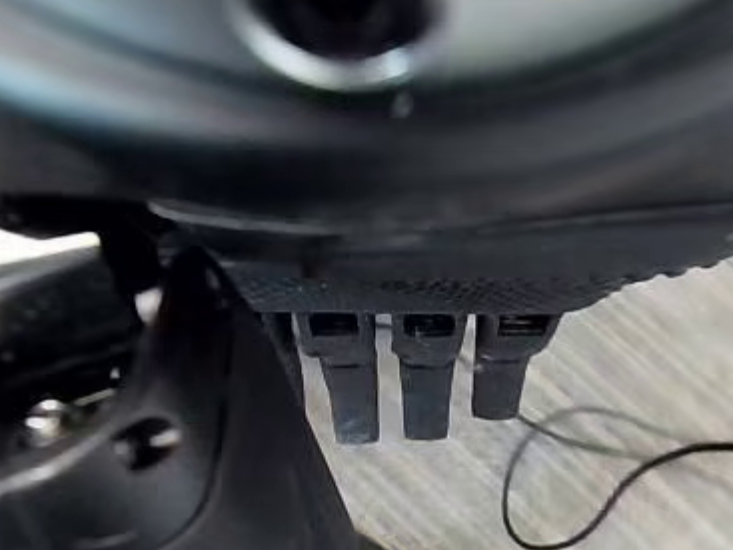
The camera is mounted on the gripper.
(1) What distance is the spot at pixel <284, 483> from the camera at, in inches?
Solution: 2.5 in
(2) What's the depth to the spot at pixel <456, 203>, in inches?
Solution: 2.5 in
(3) How far back from the lens is the spot at pixel <152, 453>, in inches?
Solution: 2.0 in
(4) What's the camera's distance to the spot at pixel <348, 165>, in inches?
Solution: 2.3 in
